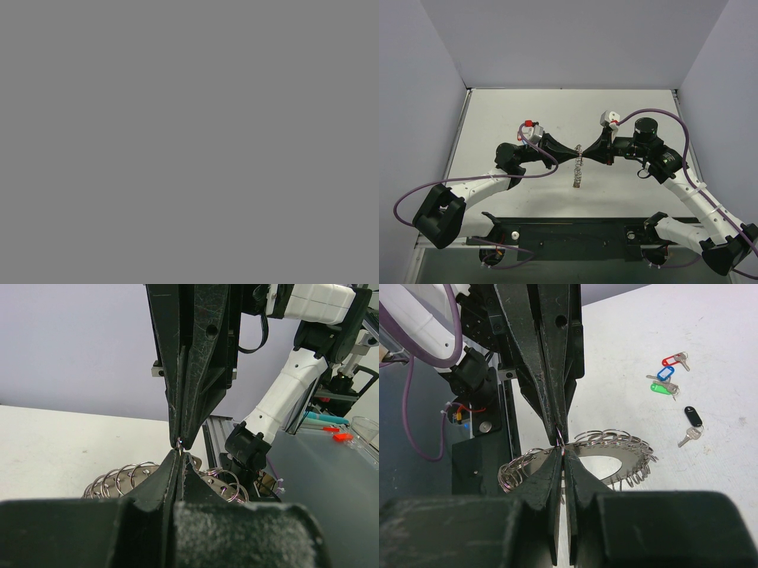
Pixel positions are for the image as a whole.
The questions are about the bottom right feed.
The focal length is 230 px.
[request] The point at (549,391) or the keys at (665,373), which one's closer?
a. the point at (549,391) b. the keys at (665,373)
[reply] a. the point at (549,391)
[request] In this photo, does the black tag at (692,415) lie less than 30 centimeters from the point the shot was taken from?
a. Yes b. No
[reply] b. No
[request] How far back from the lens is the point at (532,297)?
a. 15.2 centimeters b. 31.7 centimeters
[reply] a. 15.2 centimeters
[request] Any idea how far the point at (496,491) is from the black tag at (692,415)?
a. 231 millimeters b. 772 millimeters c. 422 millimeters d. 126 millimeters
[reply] c. 422 millimeters
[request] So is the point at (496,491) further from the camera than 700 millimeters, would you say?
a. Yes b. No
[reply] b. No
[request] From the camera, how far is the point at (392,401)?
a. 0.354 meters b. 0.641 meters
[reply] b. 0.641 meters
